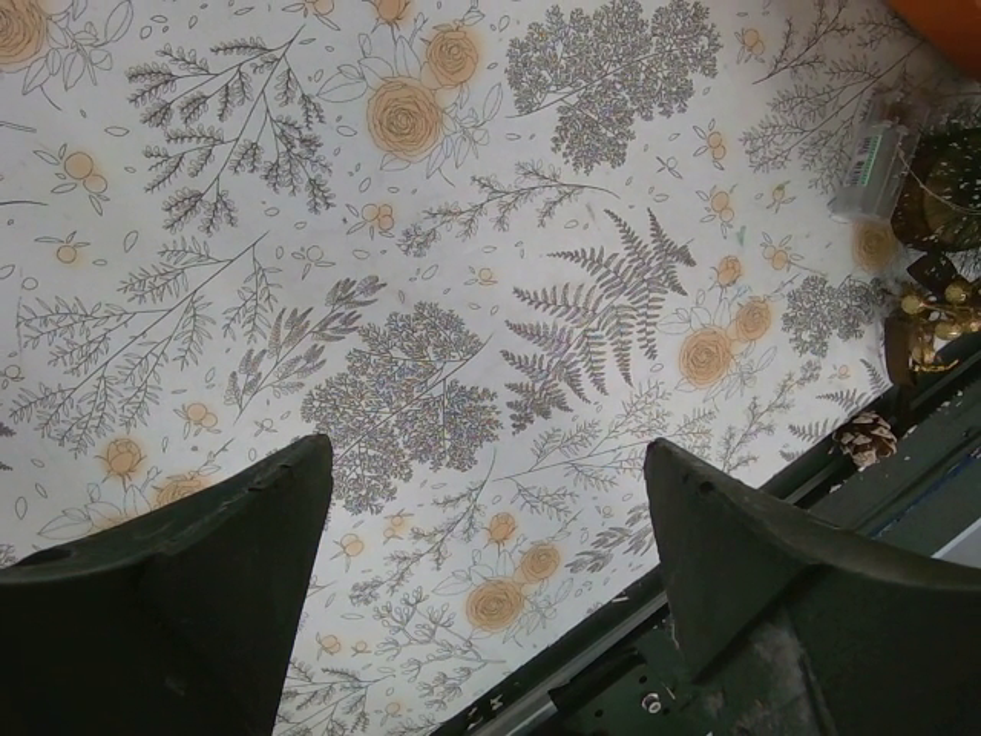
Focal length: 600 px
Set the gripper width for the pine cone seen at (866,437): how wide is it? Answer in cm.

Roughly 3.5 centimetres.

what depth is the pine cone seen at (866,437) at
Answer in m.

That's 0.429 metres.

